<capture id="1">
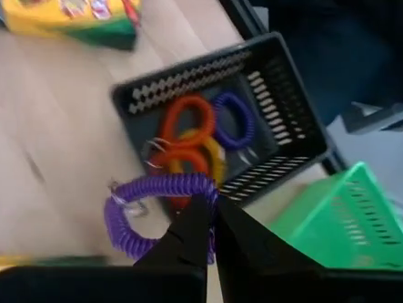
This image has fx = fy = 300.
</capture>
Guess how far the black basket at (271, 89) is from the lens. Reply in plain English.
Its depth is about 268 millimetres.
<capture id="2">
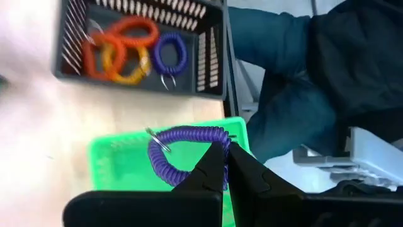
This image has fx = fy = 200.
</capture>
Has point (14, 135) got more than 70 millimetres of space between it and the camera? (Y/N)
Y
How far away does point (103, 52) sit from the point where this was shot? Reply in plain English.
Estimated at 214 millimetres.
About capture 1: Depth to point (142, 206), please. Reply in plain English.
About 230 millimetres.
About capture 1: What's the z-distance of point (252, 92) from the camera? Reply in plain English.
281 millimetres, roughly.
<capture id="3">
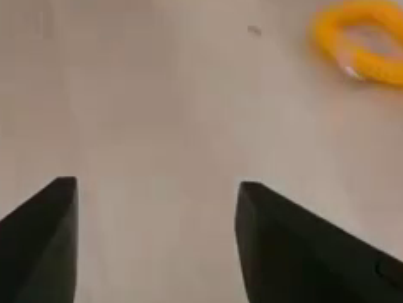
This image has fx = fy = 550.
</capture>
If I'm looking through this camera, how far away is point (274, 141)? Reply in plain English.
Depth: 246 millimetres.
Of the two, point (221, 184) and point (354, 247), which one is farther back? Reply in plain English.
Point (221, 184) lies farther out.
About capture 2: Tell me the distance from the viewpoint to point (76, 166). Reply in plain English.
198 millimetres or so.
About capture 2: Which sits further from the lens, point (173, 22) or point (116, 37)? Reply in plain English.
I think point (173, 22).
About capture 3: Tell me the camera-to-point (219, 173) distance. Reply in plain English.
Roughly 234 millimetres.
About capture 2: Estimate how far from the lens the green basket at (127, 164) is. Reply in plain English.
216 millimetres or so.
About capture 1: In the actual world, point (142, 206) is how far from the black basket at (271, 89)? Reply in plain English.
The distance is about 151 millimetres.
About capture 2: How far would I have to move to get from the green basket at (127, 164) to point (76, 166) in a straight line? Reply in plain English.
Close to 46 millimetres.
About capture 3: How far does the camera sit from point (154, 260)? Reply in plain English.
Somewhere near 210 millimetres.
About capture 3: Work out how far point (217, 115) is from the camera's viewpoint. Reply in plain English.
248 millimetres from the camera.
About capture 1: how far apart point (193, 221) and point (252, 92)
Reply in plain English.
Somewhere around 219 millimetres.
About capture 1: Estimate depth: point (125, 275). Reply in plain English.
The camera is 34 millimetres from point (125, 275).
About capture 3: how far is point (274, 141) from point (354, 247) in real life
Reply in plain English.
Around 164 millimetres, point to point.
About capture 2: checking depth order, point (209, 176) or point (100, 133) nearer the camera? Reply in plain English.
Looks like point (209, 176).
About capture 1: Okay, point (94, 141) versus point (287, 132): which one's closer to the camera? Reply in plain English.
Point (94, 141), I think.
